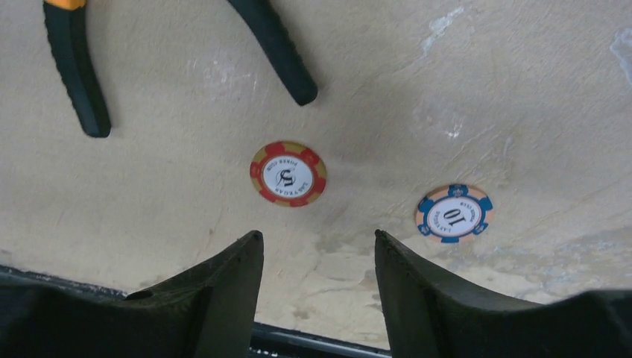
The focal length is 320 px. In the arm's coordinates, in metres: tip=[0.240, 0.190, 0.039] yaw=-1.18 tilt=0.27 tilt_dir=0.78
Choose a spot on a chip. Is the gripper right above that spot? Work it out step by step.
Chip: at (454, 209)
Going straight down, the gripper lands at: (324, 197)
Offset right in the picture ≈ 0.069 m
Offset up in the picture ≈ -0.001 m
Picture right, in the arm's axes = (cos(yaw), sin(yaw)) = (cos(-1.18), sin(-1.18)) = (0.381, -0.925)
Picture up, in the arm's axes = (-sin(yaw), cos(yaw)) = (0.925, 0.381)
Move = offset right * picture right + offset up * picture up = 0.069 * (0.381, -0.925) + (-0.001) * (0.925, 0.381) = (0.025, -0.064) m
Goal = tip + move = (0.240, 0.190) + (0.025, -0.064) = (0.265, 0.126) m
Length of the move = sqrt(0.025^2 + (-0.064)^2) = 0.069 m
Lined up (within 0.02 m)? 0.069 >= 0.02, so no
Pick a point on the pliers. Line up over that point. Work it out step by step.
Pliers: at (66, 24)
Going straight down, the gripper lands at: (324, 197)
Offset right in the picture ≈ -0.099 m
Offset up in the picture ≈ 0.087 m
Picture right, in the arm's axes = (cos(yaw), sin(yaw)) = (cos(-1.18), sin(-1.18)) = (0.381, -0.925)
Picture up, in the arm's axes = (-sin(yaw), cos(yaw)) = (0.925, 0.381)
Move = offset right * picture right + offset up * picture up = -0.099 * (0.381, -0.925) + 0.087 * (0.925, 0.381) = (0.043, 0.125) m
Goal = tip + move = (0.240, 0.190) + (0.043, 0.125) = (0.283, 0.315) m
Length of the move = sqrt(0.043^2 + 0.125^2) = 0.132 m
Lined up before moving (within 0.02 m)? 0.132 >= 0.02, so no
